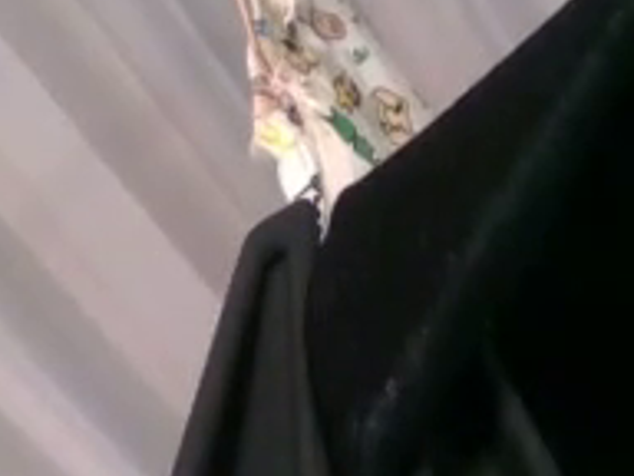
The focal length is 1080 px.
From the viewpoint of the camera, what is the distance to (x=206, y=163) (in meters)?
1.297

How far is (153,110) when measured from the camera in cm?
124.3

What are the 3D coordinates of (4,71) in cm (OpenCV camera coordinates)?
(-33.9, -17.9, 114.0)

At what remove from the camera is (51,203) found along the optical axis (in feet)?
3.951

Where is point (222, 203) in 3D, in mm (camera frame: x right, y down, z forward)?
(-119, -41, 1323)

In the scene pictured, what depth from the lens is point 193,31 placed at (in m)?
1.245

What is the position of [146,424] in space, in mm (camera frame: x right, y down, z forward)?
(-218, 239, 1340)

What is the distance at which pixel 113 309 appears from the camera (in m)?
1.280

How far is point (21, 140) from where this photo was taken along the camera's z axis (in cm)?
116.7

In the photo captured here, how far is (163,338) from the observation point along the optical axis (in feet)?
4.346

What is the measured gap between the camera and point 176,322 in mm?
1327

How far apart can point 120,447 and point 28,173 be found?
14.82 inches

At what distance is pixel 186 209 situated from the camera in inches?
51.12
